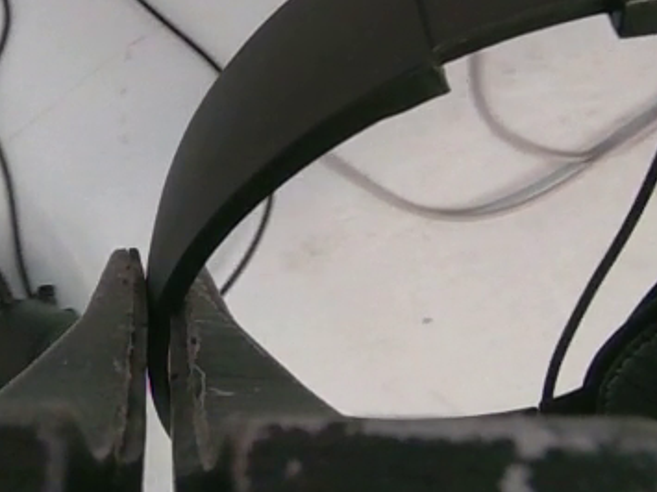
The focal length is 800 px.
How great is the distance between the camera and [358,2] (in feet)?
0.29

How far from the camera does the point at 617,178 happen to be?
0.42 meters

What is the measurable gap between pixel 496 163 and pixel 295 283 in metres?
0.12

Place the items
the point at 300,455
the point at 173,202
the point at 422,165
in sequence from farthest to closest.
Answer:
the point at 422,165 → the point at 173,202 → the point at 300,455

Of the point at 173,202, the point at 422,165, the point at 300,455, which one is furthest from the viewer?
the point at 422,165

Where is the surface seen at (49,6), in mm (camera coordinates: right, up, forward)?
(-153, 132, 410)

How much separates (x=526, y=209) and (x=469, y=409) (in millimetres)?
104

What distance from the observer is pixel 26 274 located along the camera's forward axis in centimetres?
42.0

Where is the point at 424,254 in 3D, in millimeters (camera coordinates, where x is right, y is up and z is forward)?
(47, -3, 422)

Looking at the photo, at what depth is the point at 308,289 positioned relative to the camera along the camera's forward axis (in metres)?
0.42

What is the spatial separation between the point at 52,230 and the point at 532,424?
0.41m

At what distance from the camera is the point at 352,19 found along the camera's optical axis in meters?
0.09

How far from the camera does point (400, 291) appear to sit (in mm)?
423

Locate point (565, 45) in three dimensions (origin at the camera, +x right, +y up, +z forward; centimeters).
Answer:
(11.5, 10.1, 41.5)

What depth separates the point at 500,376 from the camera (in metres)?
0.43

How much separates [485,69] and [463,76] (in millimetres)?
11

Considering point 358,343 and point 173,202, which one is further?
point 358,343

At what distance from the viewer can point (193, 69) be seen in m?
0.41

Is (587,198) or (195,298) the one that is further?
(587,198)

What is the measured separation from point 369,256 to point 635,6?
346 mm

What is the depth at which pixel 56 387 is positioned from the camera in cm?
8.1

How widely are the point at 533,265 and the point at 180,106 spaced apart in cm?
19.6
